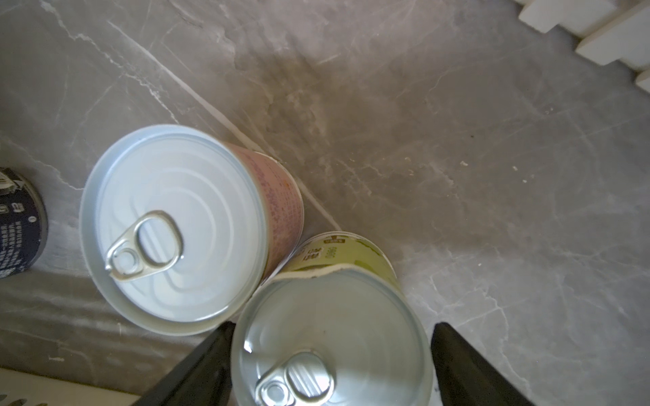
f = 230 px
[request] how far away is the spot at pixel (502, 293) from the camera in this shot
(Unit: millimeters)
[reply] 142 millimeters.
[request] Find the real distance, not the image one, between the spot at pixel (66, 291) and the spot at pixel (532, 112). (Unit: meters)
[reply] 0.329 meters.
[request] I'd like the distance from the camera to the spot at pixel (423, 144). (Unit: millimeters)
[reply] 140 millimeters.
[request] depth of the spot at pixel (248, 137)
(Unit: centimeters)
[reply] 14.7 centimeters.
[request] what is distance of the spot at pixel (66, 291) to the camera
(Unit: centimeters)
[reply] 16.4 centimeters.
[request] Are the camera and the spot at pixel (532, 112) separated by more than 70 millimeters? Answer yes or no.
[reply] Yes.
